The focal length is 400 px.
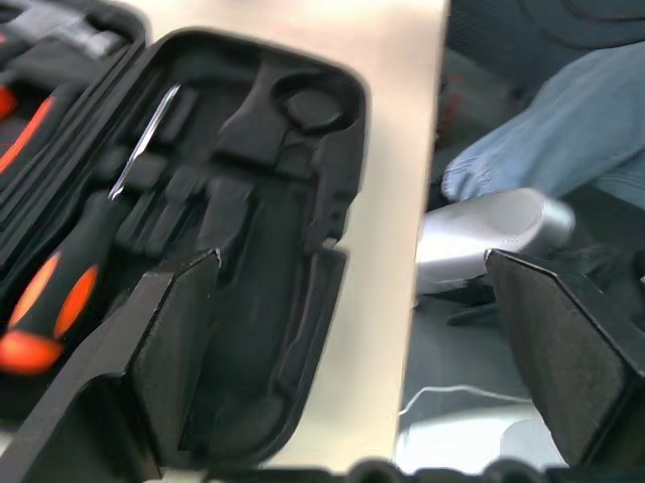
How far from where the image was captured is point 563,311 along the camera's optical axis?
70mm

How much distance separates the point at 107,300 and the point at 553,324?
0.568ft

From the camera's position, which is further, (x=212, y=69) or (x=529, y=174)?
(x=529, y=174)

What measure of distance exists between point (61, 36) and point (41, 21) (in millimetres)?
17

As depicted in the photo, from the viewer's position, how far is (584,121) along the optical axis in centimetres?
61.1

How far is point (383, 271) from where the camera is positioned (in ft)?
0.73

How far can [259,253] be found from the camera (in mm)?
208

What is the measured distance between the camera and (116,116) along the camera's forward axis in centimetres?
21.5

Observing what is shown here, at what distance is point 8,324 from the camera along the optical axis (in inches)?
6.38

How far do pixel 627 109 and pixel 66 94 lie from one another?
0.70 metres

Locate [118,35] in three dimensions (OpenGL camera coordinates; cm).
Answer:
(-13.5, 13.6, -25.8)

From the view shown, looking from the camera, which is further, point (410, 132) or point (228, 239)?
point (410, 132)

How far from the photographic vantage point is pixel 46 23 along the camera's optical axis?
245 millimetres

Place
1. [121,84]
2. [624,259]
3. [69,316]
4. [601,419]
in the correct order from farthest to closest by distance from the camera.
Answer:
[624,259] > [121,84] > [69,316] > [601,419]

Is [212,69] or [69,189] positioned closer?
[69,189]

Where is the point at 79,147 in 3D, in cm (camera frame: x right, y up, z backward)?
(-12.2, 4.8, -19.6)

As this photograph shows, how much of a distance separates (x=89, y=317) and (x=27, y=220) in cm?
5.1

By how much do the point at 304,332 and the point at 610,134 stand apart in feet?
2.14

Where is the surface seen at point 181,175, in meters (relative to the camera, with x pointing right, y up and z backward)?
(-0.072, 0.034, -0.202)

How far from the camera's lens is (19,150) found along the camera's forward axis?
19.1cm

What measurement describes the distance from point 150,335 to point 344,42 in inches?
12.43

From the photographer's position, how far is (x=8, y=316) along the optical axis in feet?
0.54

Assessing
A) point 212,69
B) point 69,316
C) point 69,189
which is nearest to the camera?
point 69,316
